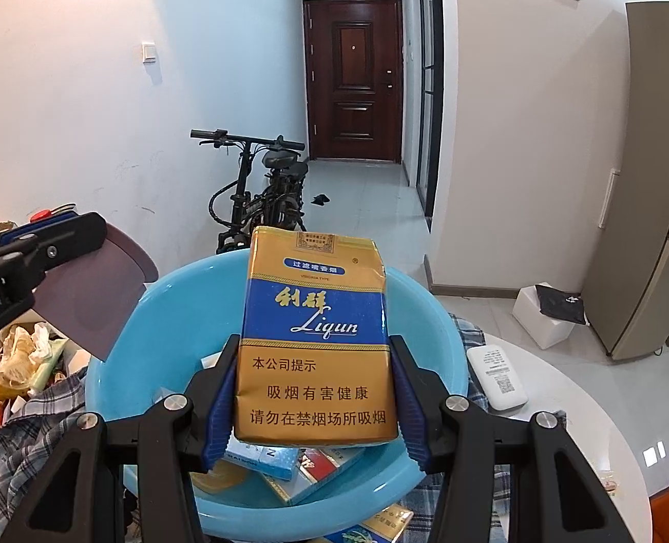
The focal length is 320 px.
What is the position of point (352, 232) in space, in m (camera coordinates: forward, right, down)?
(2.222, 0.132, -0.277)

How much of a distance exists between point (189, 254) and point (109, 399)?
1452mm

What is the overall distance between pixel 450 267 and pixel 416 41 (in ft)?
7.441

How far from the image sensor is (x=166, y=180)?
1211 millimetres

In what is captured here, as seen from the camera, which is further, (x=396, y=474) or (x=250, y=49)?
(x=250, y=49)

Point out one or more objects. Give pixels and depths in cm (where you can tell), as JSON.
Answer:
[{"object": "plaid cloth", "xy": [421, 523]}, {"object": "upright gold-and-blue Liqun cigarette pack", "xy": [316, 335], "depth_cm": 10.6}]

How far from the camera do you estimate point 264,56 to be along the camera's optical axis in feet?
6.584

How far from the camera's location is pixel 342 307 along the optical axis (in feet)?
0.379

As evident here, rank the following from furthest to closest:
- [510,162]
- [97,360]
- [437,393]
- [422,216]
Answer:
[422,216] → [510,162] → [97,360] → [437,393]

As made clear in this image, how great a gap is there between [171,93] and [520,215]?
1712mm

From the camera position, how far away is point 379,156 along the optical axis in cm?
371.8

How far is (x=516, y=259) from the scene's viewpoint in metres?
1.432

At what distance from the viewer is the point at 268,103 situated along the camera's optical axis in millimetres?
2264

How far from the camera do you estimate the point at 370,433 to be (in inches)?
3.55

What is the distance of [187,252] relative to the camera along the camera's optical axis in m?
1.469

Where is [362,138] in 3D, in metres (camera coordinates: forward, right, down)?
(3.616, 0.355, -1.626)

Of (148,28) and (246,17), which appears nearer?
(148,28)

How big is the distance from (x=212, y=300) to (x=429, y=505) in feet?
0.994
